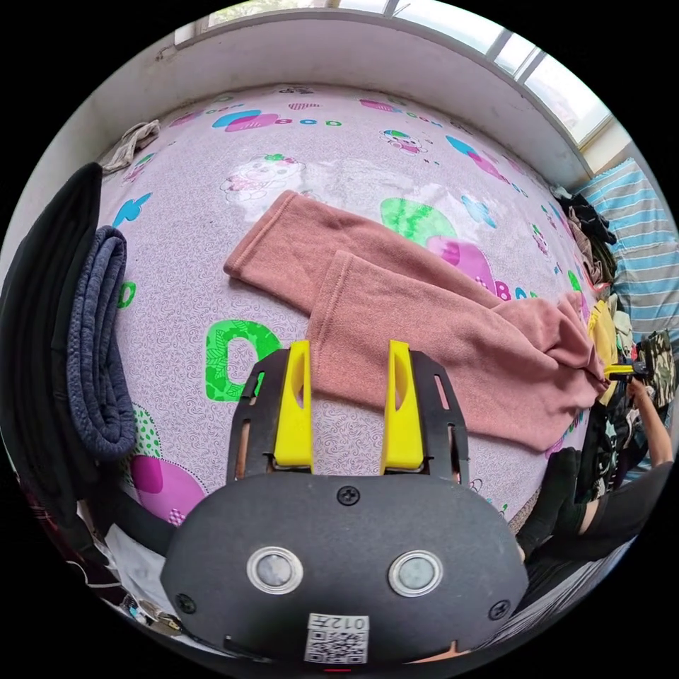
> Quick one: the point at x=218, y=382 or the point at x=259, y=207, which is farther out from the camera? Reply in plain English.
Of the point at x=259, y=207 and the point at x=218, y=382, the one sitting further away is the point at x=259, y=207.
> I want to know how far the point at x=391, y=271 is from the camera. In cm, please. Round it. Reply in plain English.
From the viewpoint of this photo, the point at x=391, y=271 is 23 cm away.
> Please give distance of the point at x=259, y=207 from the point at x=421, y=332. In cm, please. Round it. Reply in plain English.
The estimated distance from the point at x=421, y=332 to the point at x=259, y=207 is 28 cm.
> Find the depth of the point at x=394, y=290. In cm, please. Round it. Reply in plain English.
Seen from the camera, the point at x=394, y=290 lies at a depth of 23 cm.
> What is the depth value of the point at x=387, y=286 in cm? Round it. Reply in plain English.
In this image, the depth of the point at x=387, y=286 is roughly 23 cm.
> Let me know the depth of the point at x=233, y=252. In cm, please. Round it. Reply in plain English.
The point at x=233, y=252 appears at a camera distance of 20 cm.
